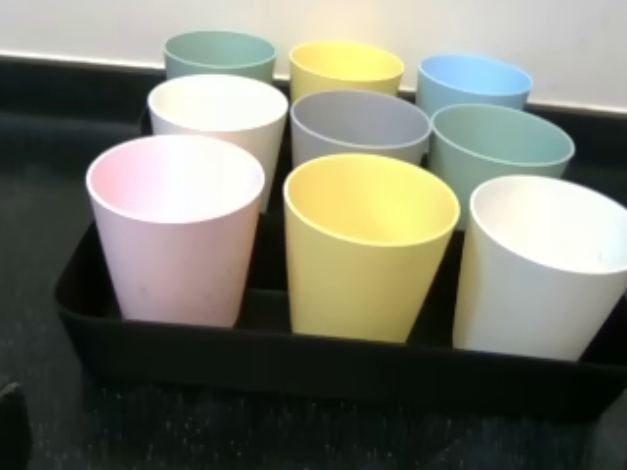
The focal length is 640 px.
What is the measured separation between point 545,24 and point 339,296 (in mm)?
307

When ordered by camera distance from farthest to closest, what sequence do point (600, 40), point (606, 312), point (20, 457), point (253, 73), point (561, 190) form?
point (600, 40) → point (253, 73) → point (561, 190) → point (606, 312) → point (20, 457)

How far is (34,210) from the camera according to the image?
0.402 m

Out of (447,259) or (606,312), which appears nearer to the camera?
(606,312)

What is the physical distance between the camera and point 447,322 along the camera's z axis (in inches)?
13.51

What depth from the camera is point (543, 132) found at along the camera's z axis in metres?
0.365

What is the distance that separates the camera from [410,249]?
25.6 centimetres

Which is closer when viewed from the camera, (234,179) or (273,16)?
(234,179)

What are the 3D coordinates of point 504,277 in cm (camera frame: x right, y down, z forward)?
(7.8, 1.7, 26.3)

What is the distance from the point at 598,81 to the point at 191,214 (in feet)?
1.116

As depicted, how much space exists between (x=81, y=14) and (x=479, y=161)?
331mm

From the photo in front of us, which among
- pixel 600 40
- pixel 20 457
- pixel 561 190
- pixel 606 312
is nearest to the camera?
pixel 20 457

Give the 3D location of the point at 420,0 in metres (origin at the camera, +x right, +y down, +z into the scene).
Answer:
(0.077, -0.168, 0.458)

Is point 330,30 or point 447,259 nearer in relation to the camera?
point 447,259

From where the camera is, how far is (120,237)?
0.859 feet

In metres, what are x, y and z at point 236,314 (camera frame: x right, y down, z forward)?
(-0.038, 0.039, 0.310)

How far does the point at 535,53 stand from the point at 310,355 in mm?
322

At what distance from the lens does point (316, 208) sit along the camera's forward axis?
30.9 cm

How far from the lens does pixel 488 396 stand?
286 millimetres

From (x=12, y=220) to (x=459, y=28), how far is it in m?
0.336

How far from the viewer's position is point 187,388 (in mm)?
290

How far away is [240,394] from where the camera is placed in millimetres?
290
